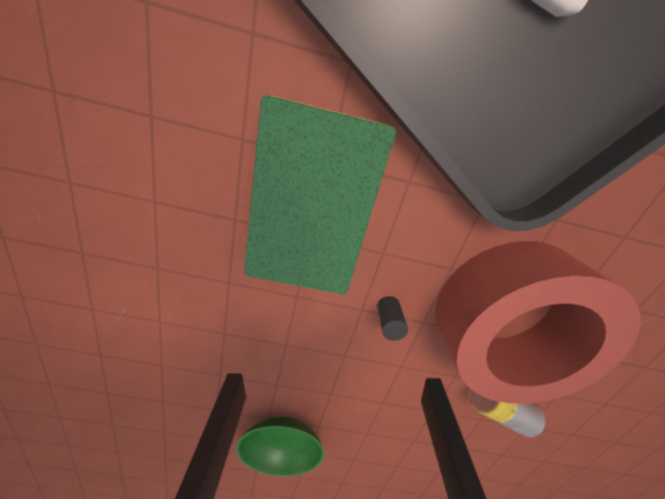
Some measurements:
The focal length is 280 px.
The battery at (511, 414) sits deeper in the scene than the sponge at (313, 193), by 82 mm.
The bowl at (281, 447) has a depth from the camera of 320 mm.
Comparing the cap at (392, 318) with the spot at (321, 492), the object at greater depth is the spot at (321, 492).
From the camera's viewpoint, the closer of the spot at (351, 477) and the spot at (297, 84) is the spot at (297, 84).
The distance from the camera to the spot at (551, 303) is 173 mm.
